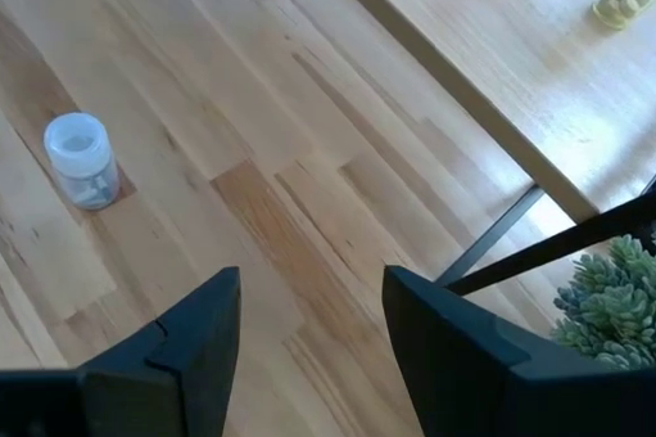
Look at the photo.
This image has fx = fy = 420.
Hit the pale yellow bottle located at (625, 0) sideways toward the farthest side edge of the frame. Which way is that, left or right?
left
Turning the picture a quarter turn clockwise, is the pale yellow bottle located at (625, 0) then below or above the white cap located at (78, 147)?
below
